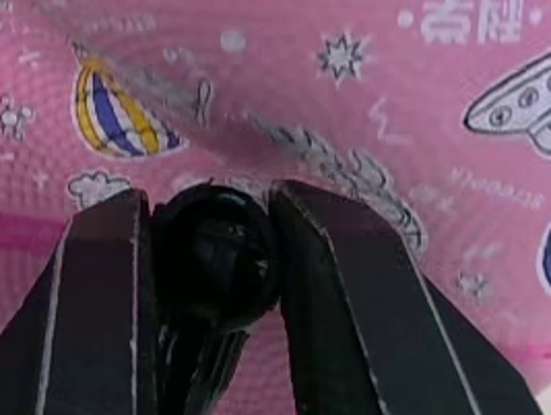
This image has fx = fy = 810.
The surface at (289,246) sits 3.8 in from the camera.
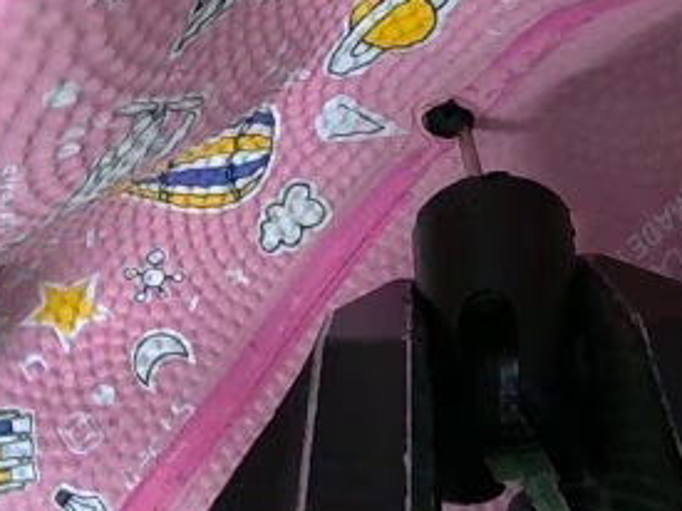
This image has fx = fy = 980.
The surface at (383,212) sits 4.8 in from the camera.
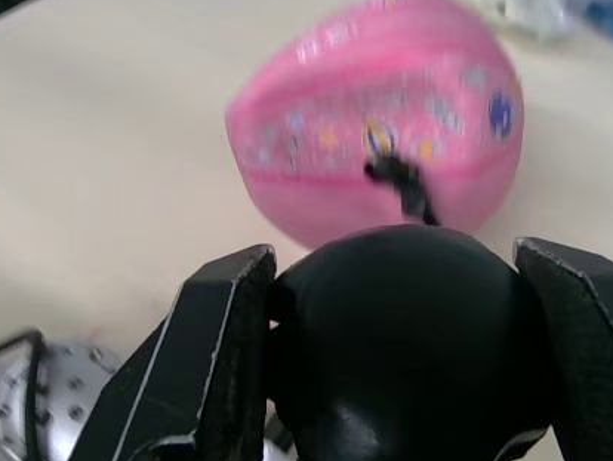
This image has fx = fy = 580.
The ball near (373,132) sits 11.9 in from the camera.
